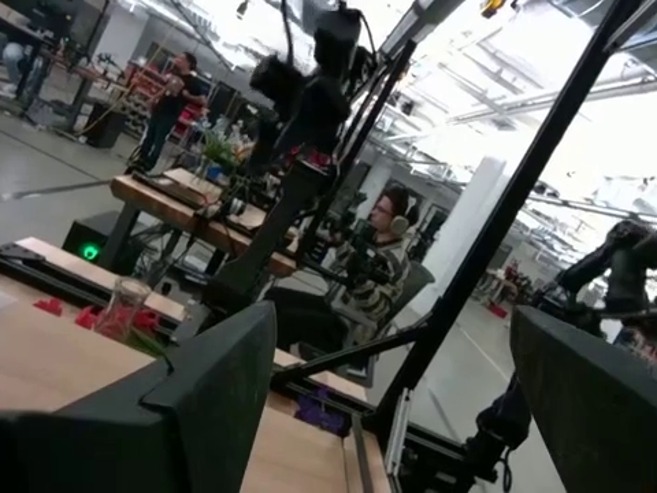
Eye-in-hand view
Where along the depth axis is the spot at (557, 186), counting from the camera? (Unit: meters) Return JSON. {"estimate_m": 4.82}
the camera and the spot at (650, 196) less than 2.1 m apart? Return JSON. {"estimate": false}
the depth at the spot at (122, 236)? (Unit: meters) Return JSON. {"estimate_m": 1.89}
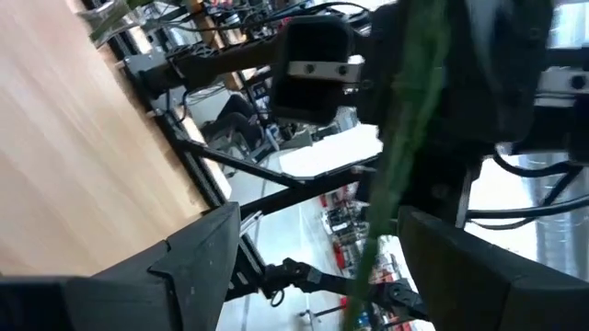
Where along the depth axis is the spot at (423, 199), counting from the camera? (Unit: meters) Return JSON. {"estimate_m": 0.16}
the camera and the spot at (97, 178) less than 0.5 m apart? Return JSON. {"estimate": true}
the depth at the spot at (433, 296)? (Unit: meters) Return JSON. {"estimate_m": 0.08}
